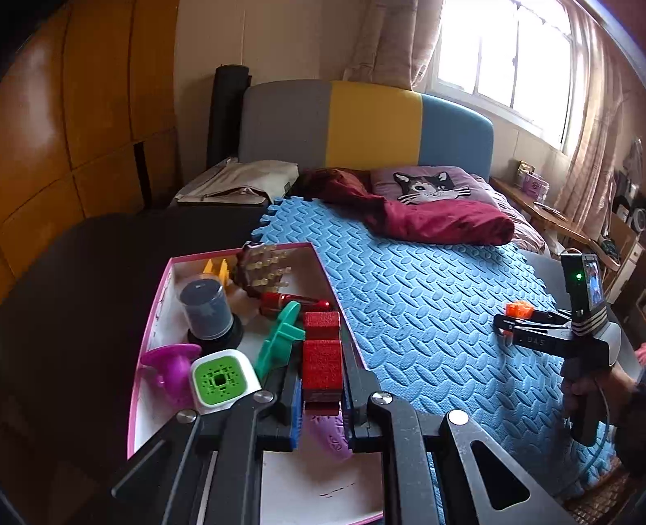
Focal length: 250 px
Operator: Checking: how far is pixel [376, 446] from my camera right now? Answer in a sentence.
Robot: Along the camera's viewing axis, pixel [376, 446] is 59 millimeters out.
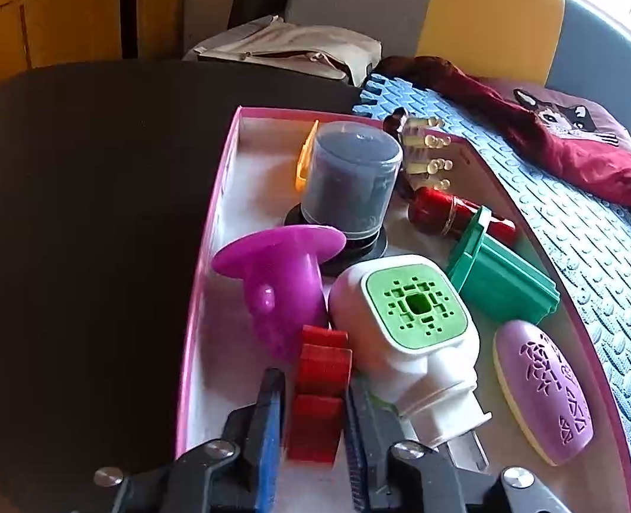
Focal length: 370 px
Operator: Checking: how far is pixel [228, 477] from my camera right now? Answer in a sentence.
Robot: Along the camera's viewing axis, pixel [228, 477] is 67 millimeters out.
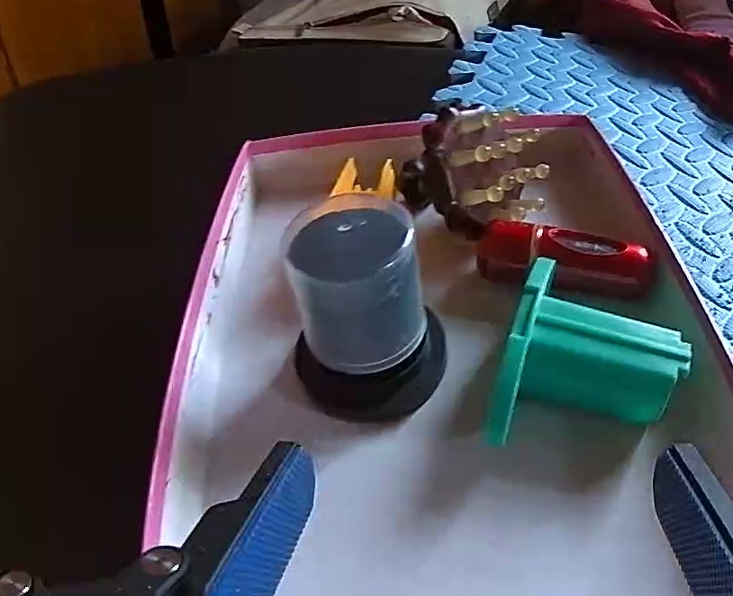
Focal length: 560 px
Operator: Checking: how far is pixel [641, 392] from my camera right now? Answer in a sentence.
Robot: Along the camera's viewing axis, pixel [641, 392] is 160 millimeters out.
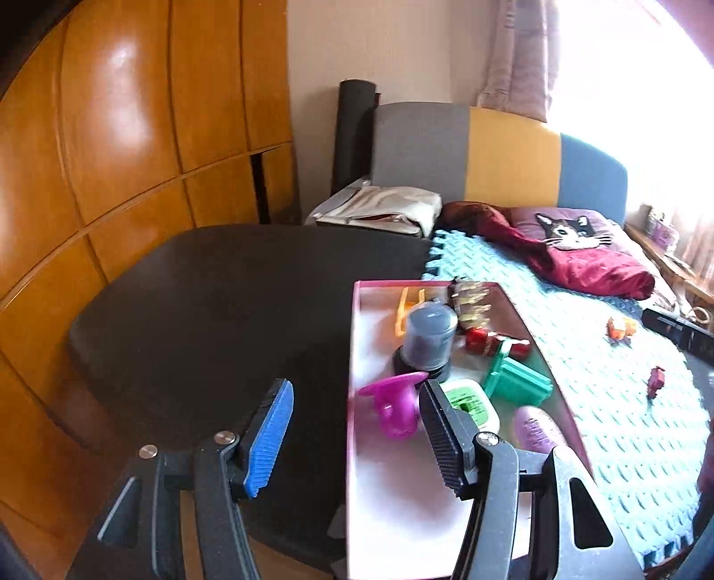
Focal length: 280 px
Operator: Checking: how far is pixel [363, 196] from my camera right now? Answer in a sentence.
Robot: Along the camera's viewing axis, pixel [363, 196] is 799 millimeters out.
